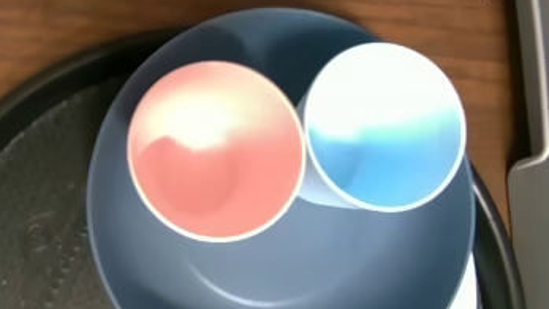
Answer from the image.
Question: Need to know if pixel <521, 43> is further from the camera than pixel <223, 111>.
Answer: Yes.

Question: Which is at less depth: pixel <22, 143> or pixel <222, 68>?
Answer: Pixel <222, 68>.

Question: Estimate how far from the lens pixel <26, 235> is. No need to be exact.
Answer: 27 cm.

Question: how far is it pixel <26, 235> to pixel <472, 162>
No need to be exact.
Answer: 28 cm.

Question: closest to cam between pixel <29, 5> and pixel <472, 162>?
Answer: Pixel <29, 5>.

